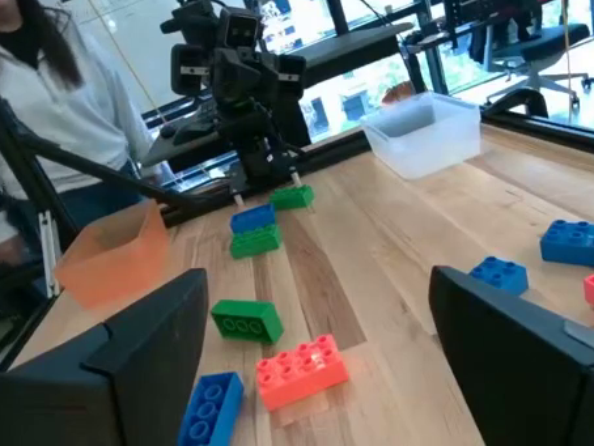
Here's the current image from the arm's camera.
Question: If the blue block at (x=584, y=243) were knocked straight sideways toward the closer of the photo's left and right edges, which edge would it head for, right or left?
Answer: right

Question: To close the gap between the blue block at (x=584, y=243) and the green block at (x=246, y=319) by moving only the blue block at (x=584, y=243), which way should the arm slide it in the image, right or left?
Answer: left

